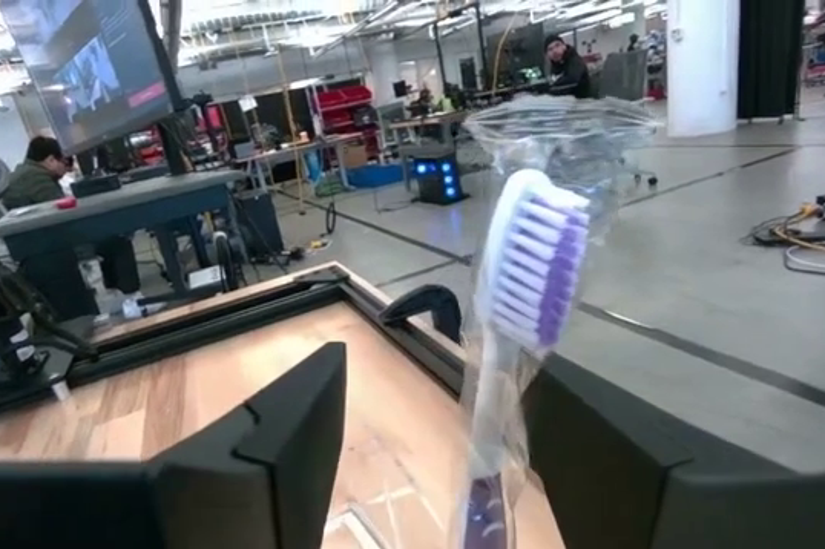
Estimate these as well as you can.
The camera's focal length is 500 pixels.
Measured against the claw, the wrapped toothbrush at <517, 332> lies right.
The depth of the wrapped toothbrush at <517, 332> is 4 inches.
